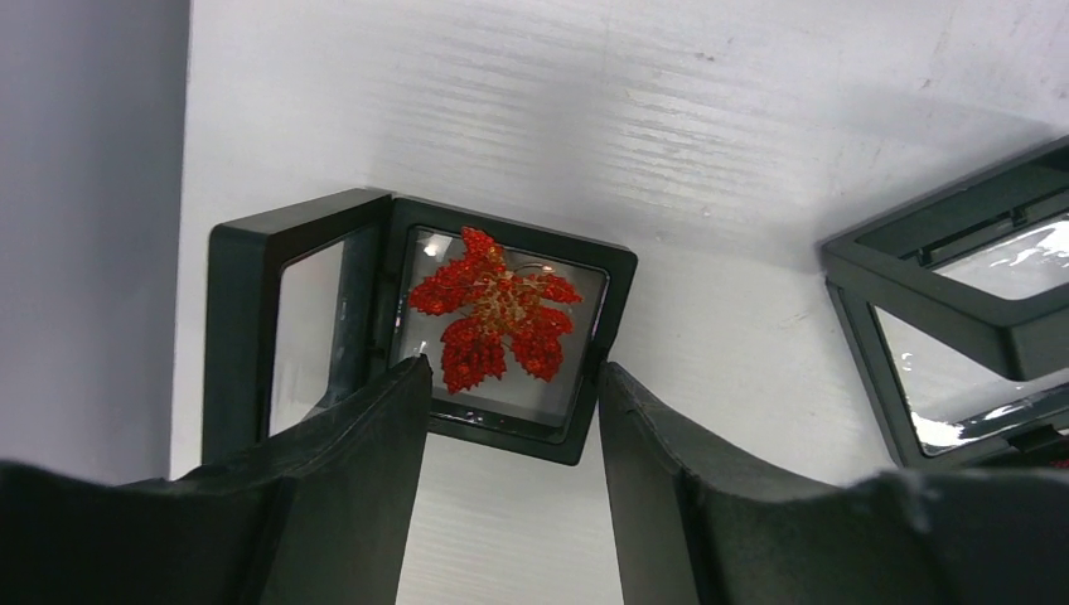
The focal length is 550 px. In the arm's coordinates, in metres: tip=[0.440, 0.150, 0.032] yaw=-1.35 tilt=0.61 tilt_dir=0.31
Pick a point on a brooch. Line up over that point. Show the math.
Brooch: at (494, 322)
Spot straight below the gripper: (515, 362)
Offset right in the picture ≈ -0.006 m
Offset up in the picture ≈ 0.012 m
Picture right, in the arm's axes = (cos(yaw), sin(yaw)) = (cos(-1.35), sin(-1.35)) = (0.219, -0.976)
Picture up, in the arm's axes = (-sin(yaw), cos(yaw)) = (0.976, 0.219)
Move = offset right × picture right + offset up × picture up = -0.006 × (0.219, -0.976) + 0.012 × (0.976, 0.219) = (0.010, 0.008) m
Target = tip + move = (0.440, 0.150) + (0.010, 0.008) = (0.450, 0.158) m
Length of the move = √(0.010² + 0.008²) = 0.013 m
Lined up to begin with (within 0.02 m)? 0.013 < 0.02, so yes
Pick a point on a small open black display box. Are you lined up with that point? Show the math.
Small open black display box: at (574, 416)
Spot straight below the gripper: (515, 362)
Offset right in the picture ≈ 0.017 m
Offset up in the picture ≈ -0.022 m
Picture right, in the arm's axes = (cos(yaw), sin(yaw)) = (cos(-1.35), sin(-1.35)) = (0.219, -0.976)
Picture up, in the arm's axes = (-sin(yaw), cos(yaw)) = (0.976, 0.219)
Move = offset right × picture right + offset up × picture up = 0.017 × (0.219, -0.976) + (-0.022) × (0.976, 0.219) = (-0.018, -0.021) m
Target = tip + move = (0.440, 0.150) + (-0.018, -0.021) = (0.422, 0.129) m
Length of the move = √((-0.018)² + (-0.021)²) = 0.028 m
Lined up (within 0.02 m)? 0.028 ≥ 0.02, so no
